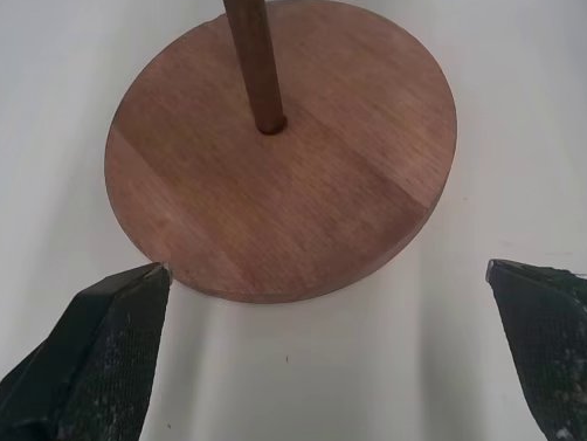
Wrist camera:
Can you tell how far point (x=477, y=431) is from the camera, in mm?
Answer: Approximately 135 millimeters
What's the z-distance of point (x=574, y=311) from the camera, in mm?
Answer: Approximately 70 millimeters
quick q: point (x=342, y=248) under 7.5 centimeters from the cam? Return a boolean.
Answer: False
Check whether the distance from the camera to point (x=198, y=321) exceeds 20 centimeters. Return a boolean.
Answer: False
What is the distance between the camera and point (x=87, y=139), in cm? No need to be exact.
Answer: Approximately 21 centimeters
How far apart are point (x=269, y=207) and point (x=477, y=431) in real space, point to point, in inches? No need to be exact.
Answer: Approximately 4 inches
